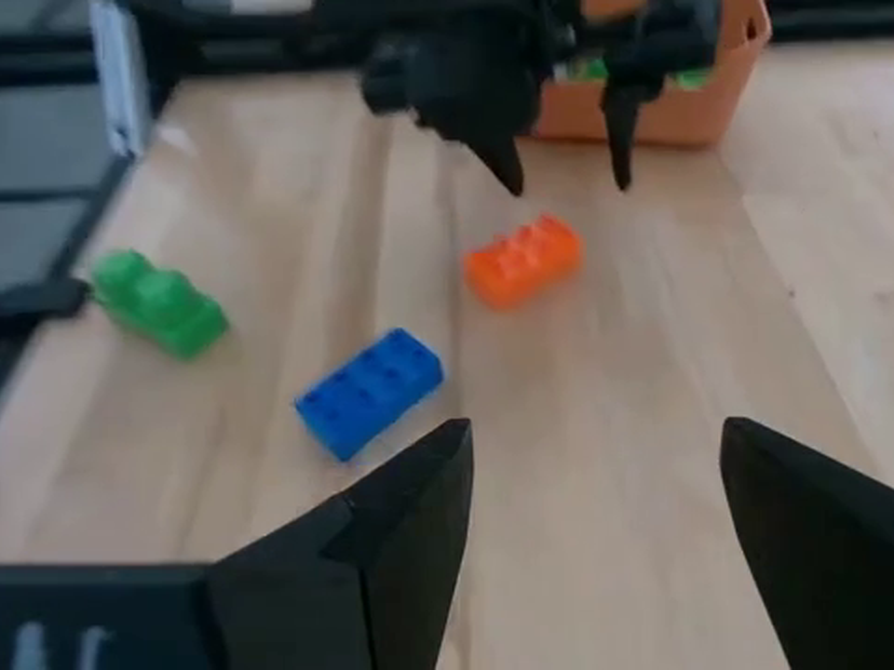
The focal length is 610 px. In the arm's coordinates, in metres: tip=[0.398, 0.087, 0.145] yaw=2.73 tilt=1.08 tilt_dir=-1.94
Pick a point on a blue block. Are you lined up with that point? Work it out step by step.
Blue block: at (367, 393)
Going straight down, the gripper lands at: (595, 660)
Gap right in the image: about -0.098 m
Gap up in the image: about 0.105 m
Image right, in the arm's axes = (cos(yaw), sin(yaw)) = (cos(2.73), sin(2.73)) = (-0.916, 0.400)
Image up, in the arm's axes = (-sin(yaw), cos(yaw)) = (-0.400, -0.916)
Move = gap right * image right + gap up * image up = -0.098 * (-0.916, 0.400) + 0.105 * (-0.400, -0.916) = (0.048, -0.135) m
New position = tip + move = (0.398, 0.087) + (0.048, -0.135) = (0.446, -0.048) m
Length of the move = sqrt(0.048^2 + (-0.135)^2) = 0.143 m
Lined up (within 0.02 m)? 0.143 >= 0.02, so no
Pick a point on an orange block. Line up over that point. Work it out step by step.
Orange block: at (528, 259)
Going straight down, the gripper lands at: (595, 660)
Gap right in the image: about -0.027 m
Gap up in the image: about 0.201 m
Image right, in the arm's axes = (cos(yaw), sin(yaw)) = (cos(2.73), sin(2.73)) = (-0.916, 0.400)
Image up, in the arm's axes = (-sin(yaw), cos(yaw)) = (-0.400, -0.916)
Move = gap right * image right + gap up * image up = -0.027 * (-0.916, 0.400) + 0.201 * (-0.400, -0.916) = (-0.056, -0.195) m
New position = tip + move = (0.398, 0.087) + (-0.056, -0.195) = (0.342, -0.108) m
Length of the move = sqrt((-0.056)^2 + (-0.195)^2) = 0.203 m
Already lined up (within 0.02 m)? 0.203 >= 0.02, so no
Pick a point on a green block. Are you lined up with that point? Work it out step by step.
Green block: at (148, 296)
Going straight down, the gripper lands at: (595, 660)
Gap right in the image: about -0.212 m
Gap up in the image: about 0.153 m
Image right, in the arm's axes = (cos(yaw), sin(yaw)) = (cos(2.73), sin(2.73)) = (-0.916, 0.400)
Image up, in the arm's axes = (-sin(yaw), cos(yaw)) = (-0.400, -0.916)
Move = gap right * image right + gap up * image up = -0.212 * (-0.916, 0.400) + 0.153 * (-0.400, -0.916) = (0.133, -0.225) m
New position = tip + move = (0.398, 0.087) + (0.133, -0.225) = (0.531, -0.138) m
Length of the move = sqrt(0.133^2 + (-0.225)^2) = 0.261 m
Lined up (within 0.02 m)? 0.261 >= 0.02, so no
